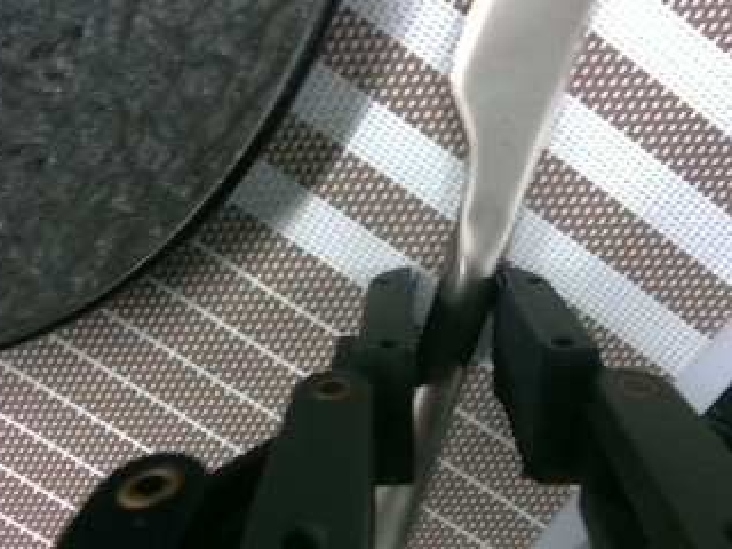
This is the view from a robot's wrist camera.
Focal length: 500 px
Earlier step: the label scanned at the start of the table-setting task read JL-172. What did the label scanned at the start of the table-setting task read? The label read JL-172.
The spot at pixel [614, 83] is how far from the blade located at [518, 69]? 28 mm.
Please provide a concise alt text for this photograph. A black robotic gripper holds a metal knife above a striped woven mat, beside a dark round object.
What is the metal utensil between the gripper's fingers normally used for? It is normally used for cutting or spreading food.
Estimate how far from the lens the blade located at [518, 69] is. 81 mm.
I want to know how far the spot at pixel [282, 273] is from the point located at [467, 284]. 44 mm.
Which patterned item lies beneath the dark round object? A brown and white striped woven mat lies beneath the dark round object.
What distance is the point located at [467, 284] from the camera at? 91 mm.
